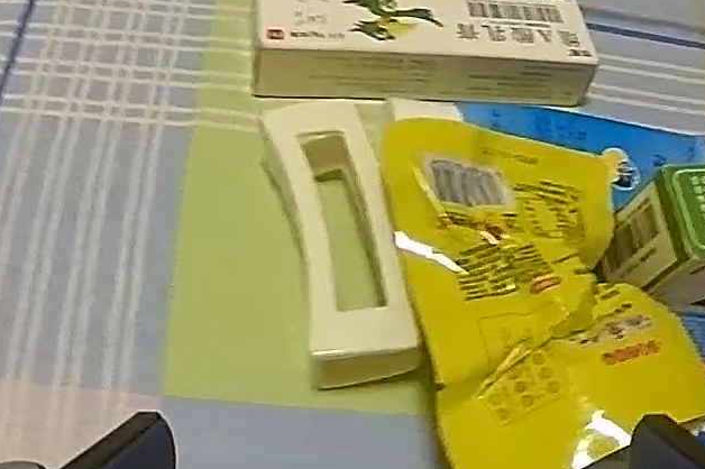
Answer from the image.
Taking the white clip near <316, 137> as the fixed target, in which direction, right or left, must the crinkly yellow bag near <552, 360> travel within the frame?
Left.
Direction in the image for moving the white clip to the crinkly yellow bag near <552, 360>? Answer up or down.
Down.
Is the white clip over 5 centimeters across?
Nope.
